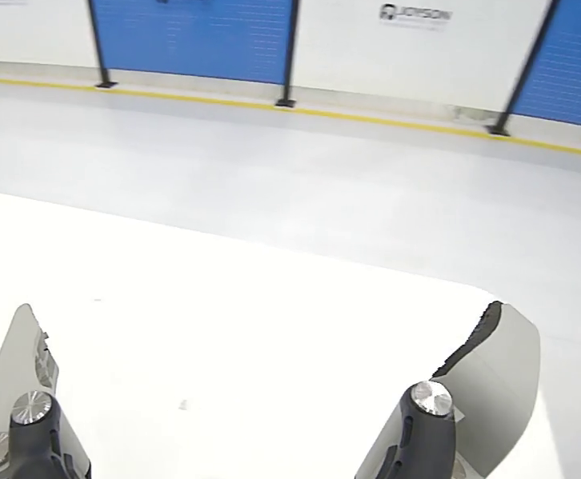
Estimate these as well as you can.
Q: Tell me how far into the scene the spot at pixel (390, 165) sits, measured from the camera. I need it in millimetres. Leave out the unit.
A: 2105
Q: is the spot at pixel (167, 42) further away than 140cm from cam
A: yes
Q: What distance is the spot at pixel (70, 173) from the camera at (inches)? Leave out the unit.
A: 70.0
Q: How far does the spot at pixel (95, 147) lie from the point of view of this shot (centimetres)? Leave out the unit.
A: 199.9
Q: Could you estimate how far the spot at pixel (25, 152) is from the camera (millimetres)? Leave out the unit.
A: 1910
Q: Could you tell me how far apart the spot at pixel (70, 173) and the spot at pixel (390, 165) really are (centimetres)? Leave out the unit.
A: 160.9
